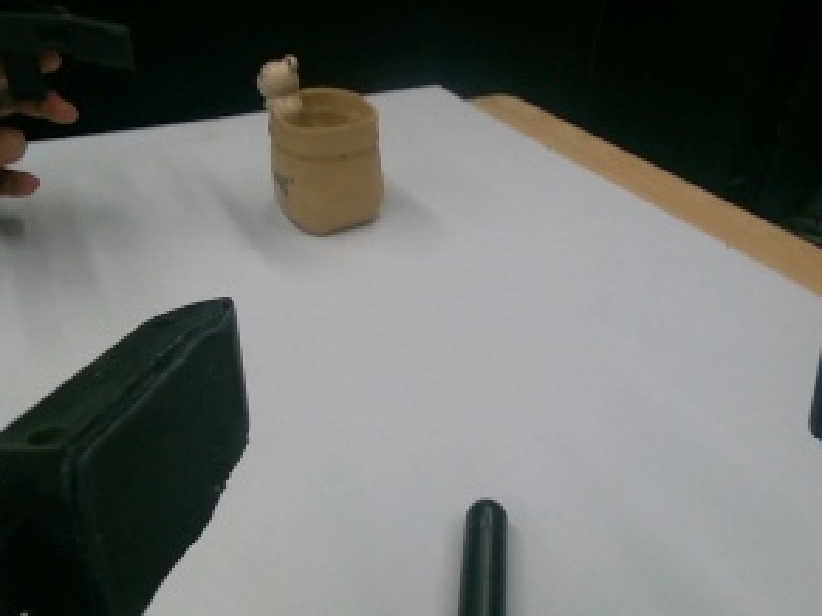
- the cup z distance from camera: 39.8 centimetres
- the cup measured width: 7.2 centimetres
